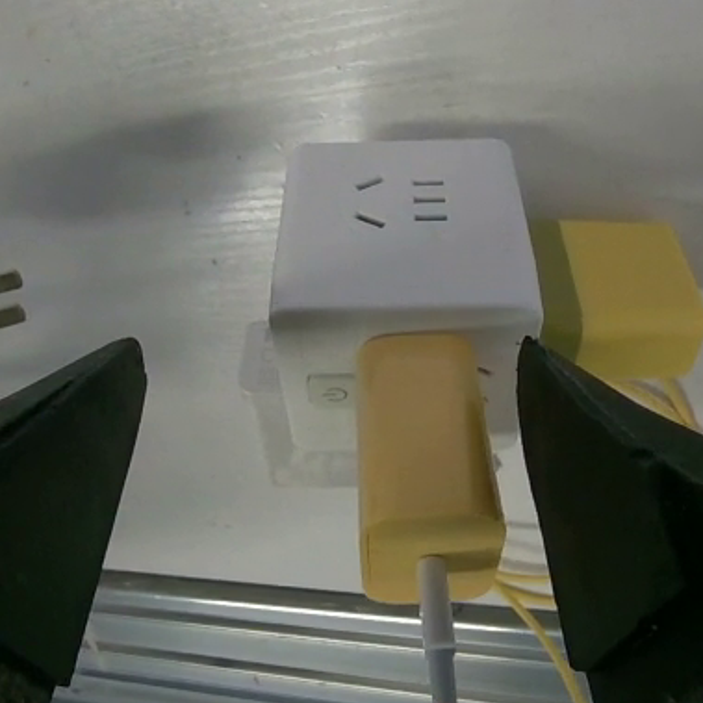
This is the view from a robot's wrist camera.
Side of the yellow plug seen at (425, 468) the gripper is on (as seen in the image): left
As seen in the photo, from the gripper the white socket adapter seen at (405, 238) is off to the right.
